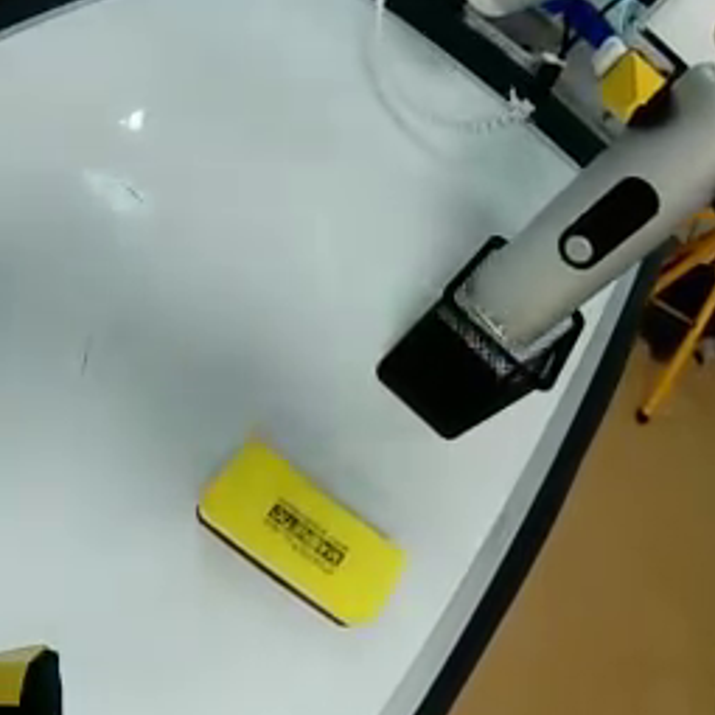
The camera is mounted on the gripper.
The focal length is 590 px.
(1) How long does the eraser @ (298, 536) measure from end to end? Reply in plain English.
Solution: 4.4 in.
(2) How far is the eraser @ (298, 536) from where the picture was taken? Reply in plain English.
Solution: It's roughly 11.7 in from the lens.
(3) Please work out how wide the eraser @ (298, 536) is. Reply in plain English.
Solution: About 2.1 in.
